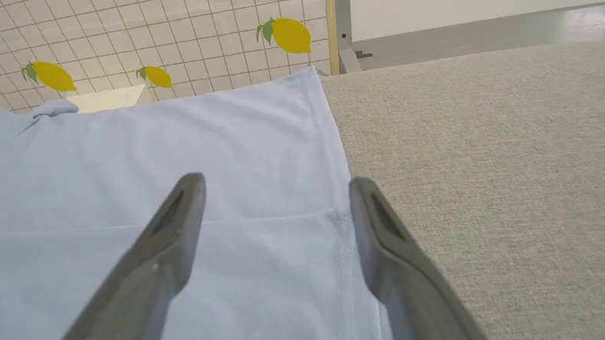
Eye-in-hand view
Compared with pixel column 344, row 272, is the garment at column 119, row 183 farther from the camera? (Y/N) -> Y.
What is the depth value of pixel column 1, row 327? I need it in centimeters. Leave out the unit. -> 20.3
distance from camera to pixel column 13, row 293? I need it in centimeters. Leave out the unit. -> 21.9
